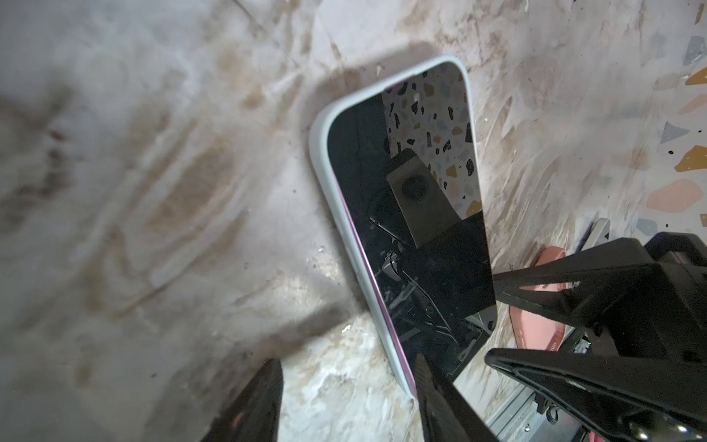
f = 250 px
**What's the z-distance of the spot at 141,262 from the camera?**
Measured from the camera, the spot at 141,262 is 6.6 cm away.

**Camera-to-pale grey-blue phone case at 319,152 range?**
The pale grey-blue phone case at 319,152 lies at roughly 8.1 cm from the camera.

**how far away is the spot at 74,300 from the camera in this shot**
Measured from the camera, the spot at 74,300 is 6.1 cm away.

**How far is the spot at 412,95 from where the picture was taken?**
The distance between the camera and the spot at 412,95 comes out to 9.3 cm.

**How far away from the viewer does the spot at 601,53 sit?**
The spot at 601,53 is at a depth of 19.6 cm.

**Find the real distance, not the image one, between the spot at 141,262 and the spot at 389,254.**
The Euclidean distance from the spot at 141,262 to the spot at 389,254 measures 8.1 cm.

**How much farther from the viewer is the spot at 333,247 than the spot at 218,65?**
Relative to the camera, the spot at 333,247 is deeper than the spot at 218,65 by 3.3 cm.

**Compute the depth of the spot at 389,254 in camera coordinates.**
The spot at 389,254 sits 10.3 cm from the camera.

